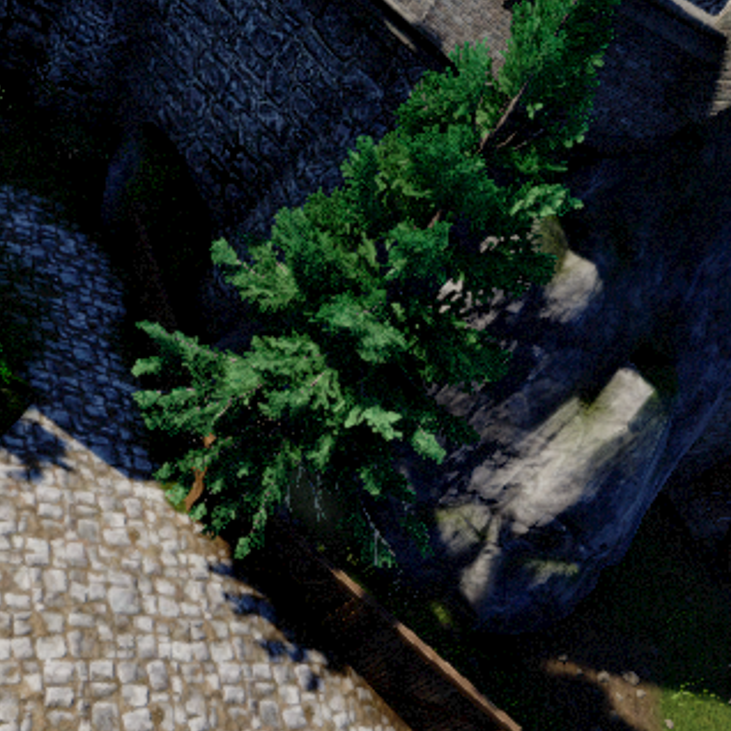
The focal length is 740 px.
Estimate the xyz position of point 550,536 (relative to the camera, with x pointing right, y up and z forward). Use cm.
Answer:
(366, -357, 1651)

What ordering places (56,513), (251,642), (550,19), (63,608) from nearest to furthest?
(550,19)
(63,608)
(56,513)
(251,642)

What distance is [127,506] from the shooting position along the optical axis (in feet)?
38.8

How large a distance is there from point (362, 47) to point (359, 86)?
78cm

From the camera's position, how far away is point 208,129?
738 inches

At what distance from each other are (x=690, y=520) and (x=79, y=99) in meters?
21.6

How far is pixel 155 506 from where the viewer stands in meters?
12.2

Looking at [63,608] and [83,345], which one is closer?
[63,608]

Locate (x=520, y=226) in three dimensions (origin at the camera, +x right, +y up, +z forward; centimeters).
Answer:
(195, 187, 1037)

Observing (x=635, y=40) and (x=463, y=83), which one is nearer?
(x=463, y=83)

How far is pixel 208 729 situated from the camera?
1029cm

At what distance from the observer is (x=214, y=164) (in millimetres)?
18955

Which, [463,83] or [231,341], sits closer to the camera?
[463,83]

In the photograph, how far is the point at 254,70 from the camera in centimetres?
1738

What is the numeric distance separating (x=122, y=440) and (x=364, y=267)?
551 cm

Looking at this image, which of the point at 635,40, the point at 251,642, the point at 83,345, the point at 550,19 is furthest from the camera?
the point at 83,345

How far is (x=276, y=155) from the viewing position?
58.2 ft

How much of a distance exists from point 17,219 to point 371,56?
899cm

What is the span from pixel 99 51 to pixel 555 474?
15.5 metres

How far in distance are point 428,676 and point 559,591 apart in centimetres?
564

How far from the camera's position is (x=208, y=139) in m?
18.8

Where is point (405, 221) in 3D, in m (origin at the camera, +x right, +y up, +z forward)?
(0.46, 2.01, 10.53)

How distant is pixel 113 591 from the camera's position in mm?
10498
